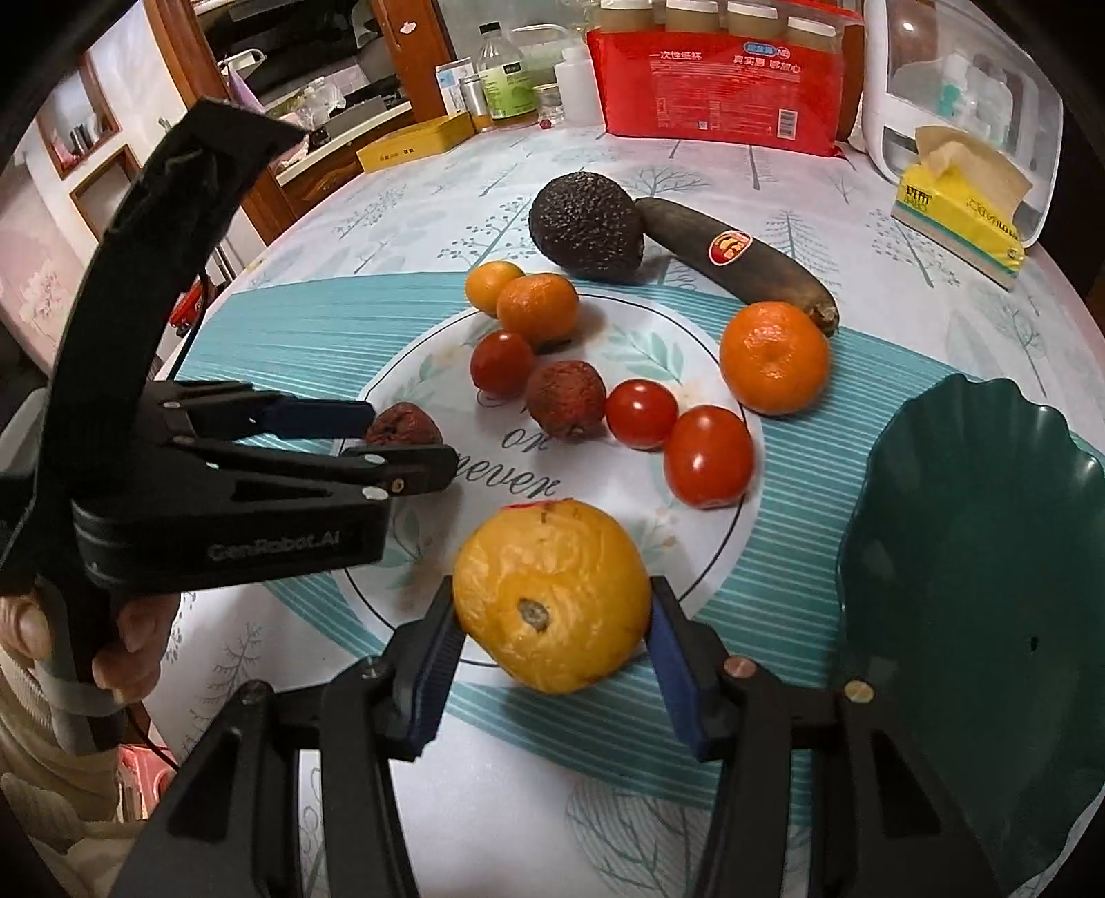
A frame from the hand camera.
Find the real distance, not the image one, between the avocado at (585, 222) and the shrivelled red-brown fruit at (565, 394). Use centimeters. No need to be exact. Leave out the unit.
11
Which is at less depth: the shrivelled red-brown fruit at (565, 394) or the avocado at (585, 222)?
shrivelled red-brown fruit
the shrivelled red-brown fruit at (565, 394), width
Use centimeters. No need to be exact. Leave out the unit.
3
